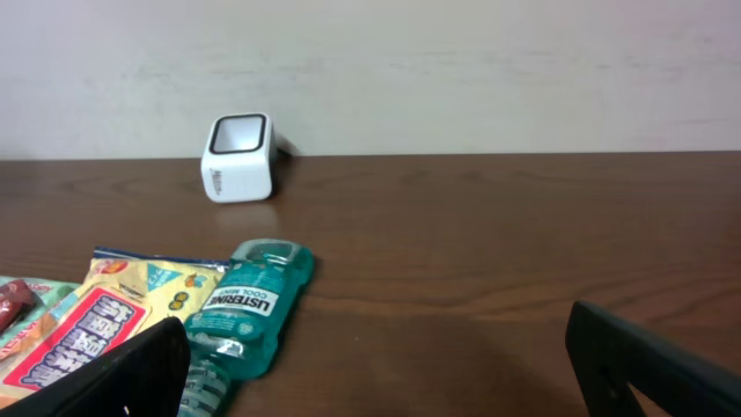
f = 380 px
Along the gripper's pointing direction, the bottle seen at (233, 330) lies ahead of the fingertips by 0.13 m.
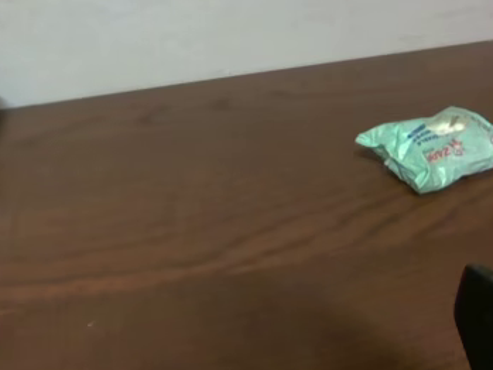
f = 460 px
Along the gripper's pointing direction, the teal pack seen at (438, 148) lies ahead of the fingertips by 0.28 m.
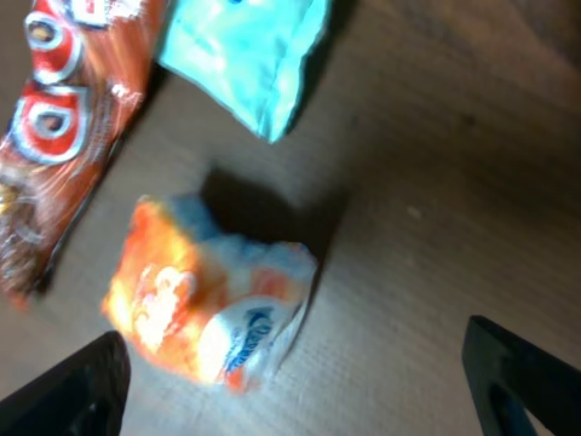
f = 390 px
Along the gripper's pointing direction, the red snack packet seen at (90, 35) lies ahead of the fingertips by 0.07 m.
